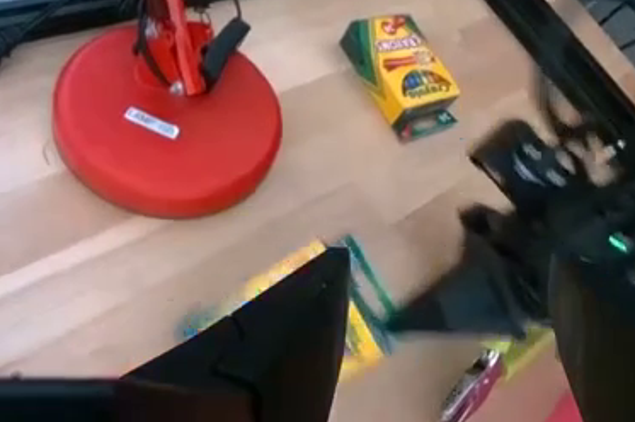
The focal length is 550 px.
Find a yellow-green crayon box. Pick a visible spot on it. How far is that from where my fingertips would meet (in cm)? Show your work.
Where the fingertips would meet: at (447, 274), depth ≈ 11.0 cm
Yellow-green crayon box: at (404, 75), depth ≈ 48.8 cm
Forward = object depth − fingertip depth = 48.8 − 11.0 = 37.8 cm
Right of the fingertips ≈ -0.3 cm
Down from the fingertips ≈ -10.9 cm
Total distance = √(forward² + right² + down²) = √(37.8² + (-0.3)² + (-10.9)²) = 39.3 cm
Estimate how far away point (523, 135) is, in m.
0.31
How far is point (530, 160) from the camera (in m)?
0.31
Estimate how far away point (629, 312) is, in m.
0.08
